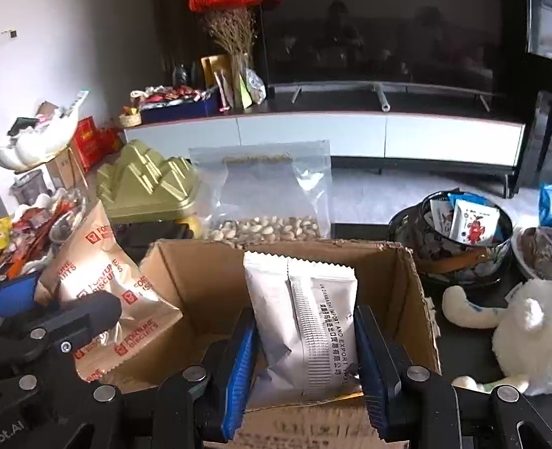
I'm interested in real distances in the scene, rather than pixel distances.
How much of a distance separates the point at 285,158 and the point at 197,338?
255 millimetres

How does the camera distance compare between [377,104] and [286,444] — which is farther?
[377,104]

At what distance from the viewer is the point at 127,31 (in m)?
2.479

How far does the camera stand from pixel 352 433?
15.9cm

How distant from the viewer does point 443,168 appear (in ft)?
4.065

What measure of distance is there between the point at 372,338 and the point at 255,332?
0.040 meters

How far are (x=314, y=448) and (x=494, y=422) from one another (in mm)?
190

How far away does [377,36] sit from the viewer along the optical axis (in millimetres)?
1211

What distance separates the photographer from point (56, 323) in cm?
9.8

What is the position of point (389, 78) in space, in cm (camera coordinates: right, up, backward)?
(53.9, 71.7, -132.7)

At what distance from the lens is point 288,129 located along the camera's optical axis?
1293mm

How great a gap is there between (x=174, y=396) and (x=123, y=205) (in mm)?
447

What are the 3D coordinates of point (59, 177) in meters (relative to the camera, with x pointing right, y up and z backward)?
(-1.621, 0.353, -1.886)

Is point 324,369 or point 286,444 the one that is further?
point 286,444

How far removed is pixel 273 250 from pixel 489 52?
5.194ft

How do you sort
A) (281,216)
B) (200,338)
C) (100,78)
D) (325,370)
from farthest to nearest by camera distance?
(100,78) → (281,216) → (200,338) → (325,370)

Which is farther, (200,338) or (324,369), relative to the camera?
(200,338)

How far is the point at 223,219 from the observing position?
19.50 inches

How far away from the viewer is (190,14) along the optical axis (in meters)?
1.352

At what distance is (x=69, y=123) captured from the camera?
0.428 meters

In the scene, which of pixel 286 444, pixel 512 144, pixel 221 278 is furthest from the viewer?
pixel 512 144

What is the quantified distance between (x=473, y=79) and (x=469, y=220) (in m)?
1.323

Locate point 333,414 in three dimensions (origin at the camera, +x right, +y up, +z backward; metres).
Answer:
(0.029, -0.102, -0.143)
